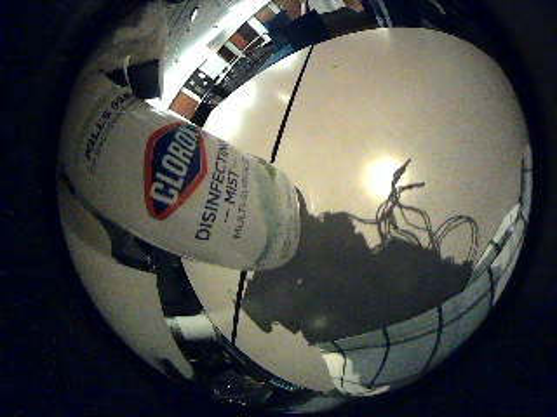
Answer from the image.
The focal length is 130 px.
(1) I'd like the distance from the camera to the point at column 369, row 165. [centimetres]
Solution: 12.3 centimetres
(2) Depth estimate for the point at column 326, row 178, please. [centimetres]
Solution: 14.7 centimetres
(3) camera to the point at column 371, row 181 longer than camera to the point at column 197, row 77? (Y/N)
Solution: N
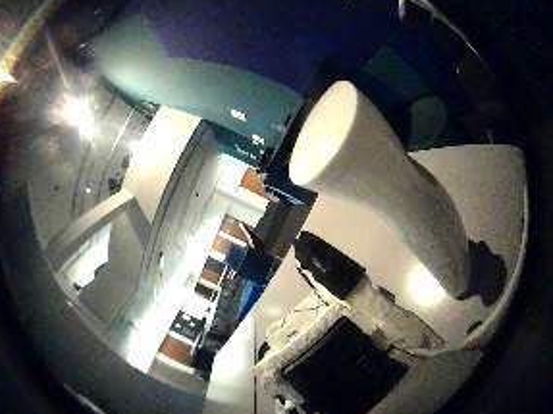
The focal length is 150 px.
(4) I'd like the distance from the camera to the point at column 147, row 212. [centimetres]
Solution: 267.9 centimetres
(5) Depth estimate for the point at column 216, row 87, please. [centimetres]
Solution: 166.4 centimetres
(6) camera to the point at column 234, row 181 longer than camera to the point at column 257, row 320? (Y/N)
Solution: Y
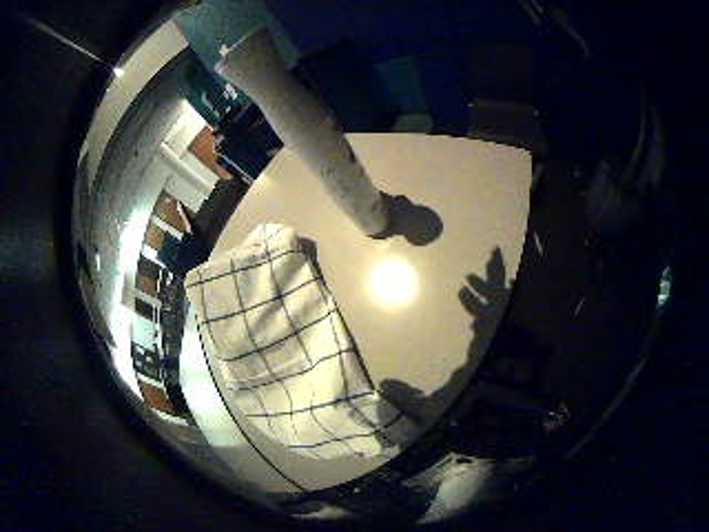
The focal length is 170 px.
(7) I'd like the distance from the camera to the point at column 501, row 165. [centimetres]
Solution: 21.1 centimetres
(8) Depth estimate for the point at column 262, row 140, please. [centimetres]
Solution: 179.7 centimetres
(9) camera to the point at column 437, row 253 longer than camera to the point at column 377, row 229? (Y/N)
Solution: N
